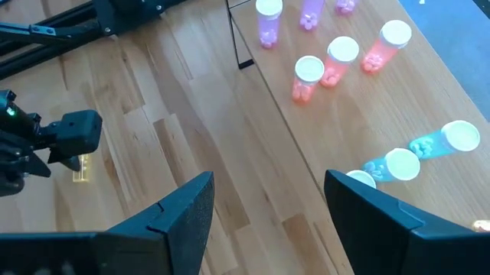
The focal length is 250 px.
Operator: In the wrist image, what vertical offset does the pink bottle at (395,33) have from the end effector's pointing axis (millimetres)?
Robot: Around 66 millimeters up, I think.
Operator: Robot, how far are your fingertips from the white cap at (460,132) (millimetres)?
Robot: I estimate 191 millimeters.
Operator: Is the gripper currently to the right of the pink bottle at (395,33), so that it must move left?
Robot: No
Operator: How far forward until the jaws are level with the pink bottle at (395,33) (millimetres)?
Robot: Estimated 156 millimeters.
